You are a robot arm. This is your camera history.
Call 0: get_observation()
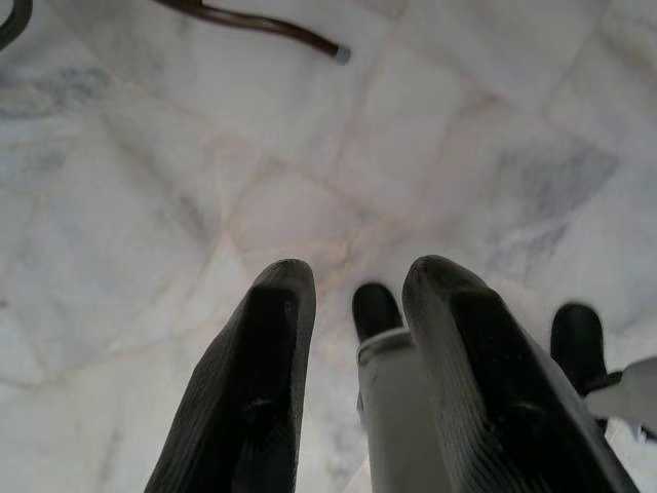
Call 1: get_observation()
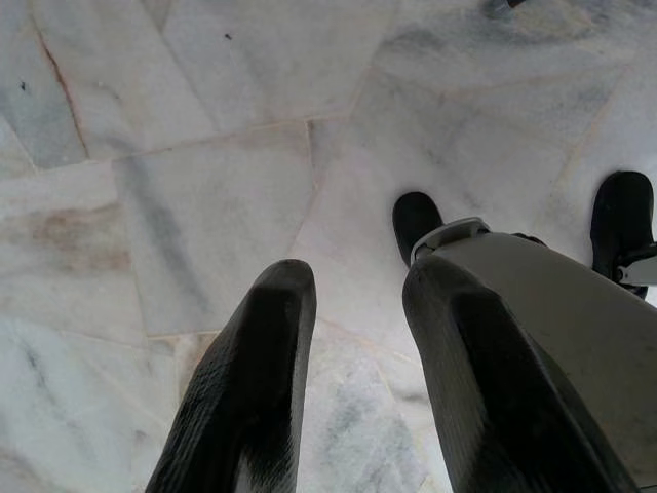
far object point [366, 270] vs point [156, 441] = point [156, 441]
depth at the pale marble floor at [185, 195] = 685 mm
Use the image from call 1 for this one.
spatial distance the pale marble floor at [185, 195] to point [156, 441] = 456 mm
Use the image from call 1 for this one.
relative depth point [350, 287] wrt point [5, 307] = -112 mm
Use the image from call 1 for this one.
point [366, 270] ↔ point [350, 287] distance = 38 mm
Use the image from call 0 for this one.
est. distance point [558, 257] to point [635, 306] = 135 mm
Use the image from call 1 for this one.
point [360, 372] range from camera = 678 mm
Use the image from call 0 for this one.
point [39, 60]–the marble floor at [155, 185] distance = 325 mm
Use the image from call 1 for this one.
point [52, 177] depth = 720 mm
